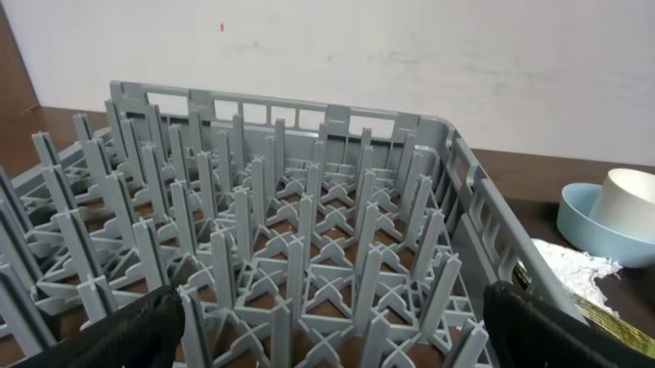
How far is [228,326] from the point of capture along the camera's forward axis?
25.2 cm

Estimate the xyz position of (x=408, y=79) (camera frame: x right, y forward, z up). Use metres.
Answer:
(0.133, 0.561, 0.179)

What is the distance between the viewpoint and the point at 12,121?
556 mm

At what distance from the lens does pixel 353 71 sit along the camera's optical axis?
0.56 metres

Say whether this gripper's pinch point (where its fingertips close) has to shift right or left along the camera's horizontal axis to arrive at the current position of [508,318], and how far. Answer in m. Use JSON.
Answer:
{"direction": "right", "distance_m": 0.038}

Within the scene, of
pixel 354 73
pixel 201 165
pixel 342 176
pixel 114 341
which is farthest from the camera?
pixel 354 73

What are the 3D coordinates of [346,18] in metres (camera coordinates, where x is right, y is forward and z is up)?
(0.025, 0.515, 0.259)

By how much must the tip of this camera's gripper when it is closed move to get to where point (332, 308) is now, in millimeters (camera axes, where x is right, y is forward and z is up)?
(2, 184, -70)

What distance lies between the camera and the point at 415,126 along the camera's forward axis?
17.77 inches

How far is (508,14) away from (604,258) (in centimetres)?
37.3

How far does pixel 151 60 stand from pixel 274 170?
1.057 ft

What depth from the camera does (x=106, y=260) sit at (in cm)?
28.6

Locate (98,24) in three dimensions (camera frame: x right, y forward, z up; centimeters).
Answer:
(-37.5, 53.3, 26.1)

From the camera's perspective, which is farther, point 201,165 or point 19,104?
point 19,104

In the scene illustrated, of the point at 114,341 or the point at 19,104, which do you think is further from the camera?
the point at 19,104

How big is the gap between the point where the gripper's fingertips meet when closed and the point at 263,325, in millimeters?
180

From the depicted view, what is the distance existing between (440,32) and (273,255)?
1.419ft

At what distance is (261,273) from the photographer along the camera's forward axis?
298 millimetres

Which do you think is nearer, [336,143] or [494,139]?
[336,143]

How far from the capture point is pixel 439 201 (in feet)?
1.36

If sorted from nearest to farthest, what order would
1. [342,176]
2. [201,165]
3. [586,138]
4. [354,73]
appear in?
[201,165]
[342,176]
[354,73]
[586,138]

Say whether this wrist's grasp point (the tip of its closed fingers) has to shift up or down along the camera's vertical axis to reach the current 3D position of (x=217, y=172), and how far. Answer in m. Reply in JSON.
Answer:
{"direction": "up", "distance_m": 0.050}

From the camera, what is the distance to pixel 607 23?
508 millimetres

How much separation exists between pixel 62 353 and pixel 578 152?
770 millimetres

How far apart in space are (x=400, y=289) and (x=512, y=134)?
1.486 feet

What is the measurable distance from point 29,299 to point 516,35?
65.1 cm

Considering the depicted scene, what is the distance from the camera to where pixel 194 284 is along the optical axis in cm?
28.4
